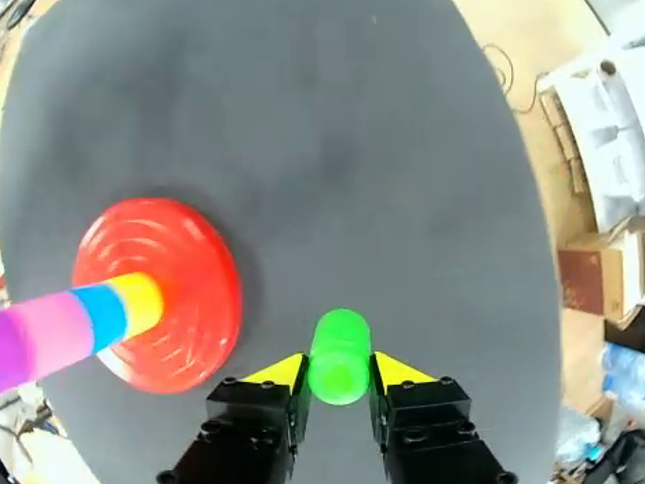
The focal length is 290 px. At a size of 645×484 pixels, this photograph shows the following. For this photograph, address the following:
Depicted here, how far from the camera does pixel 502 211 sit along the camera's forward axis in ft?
0.805

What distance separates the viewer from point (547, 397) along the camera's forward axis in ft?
0.822

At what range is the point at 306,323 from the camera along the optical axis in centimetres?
24.1

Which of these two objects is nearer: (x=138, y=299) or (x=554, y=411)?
(x=138, y=299)

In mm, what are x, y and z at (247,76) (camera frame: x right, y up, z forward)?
(-72, 153, 233)

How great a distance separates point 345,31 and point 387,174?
15.7 centimetres

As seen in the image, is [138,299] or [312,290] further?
[312,290]

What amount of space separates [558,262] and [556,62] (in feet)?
3.841

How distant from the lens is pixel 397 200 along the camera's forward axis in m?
0.241

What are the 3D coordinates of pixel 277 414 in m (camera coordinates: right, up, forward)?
(-0.014, -0.050, 0.074)

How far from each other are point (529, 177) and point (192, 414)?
0.427 m

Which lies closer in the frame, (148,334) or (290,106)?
(148,334)

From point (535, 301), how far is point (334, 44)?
33.7cm

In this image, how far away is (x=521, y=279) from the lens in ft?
0.812

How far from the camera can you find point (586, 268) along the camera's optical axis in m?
0.857

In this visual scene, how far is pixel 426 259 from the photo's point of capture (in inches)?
9.58

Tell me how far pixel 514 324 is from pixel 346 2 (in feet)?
1.277

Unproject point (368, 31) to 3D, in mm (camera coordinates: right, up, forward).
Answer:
(41, 214, 236)

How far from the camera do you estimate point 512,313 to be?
0.248 m

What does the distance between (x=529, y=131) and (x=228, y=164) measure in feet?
4.469

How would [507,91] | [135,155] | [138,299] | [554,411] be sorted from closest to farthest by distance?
[138,299] < [135,155] < [554,411] < [507,91]

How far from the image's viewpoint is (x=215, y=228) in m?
0.236

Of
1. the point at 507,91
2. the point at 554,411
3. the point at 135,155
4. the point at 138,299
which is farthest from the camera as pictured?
the point at 507,91
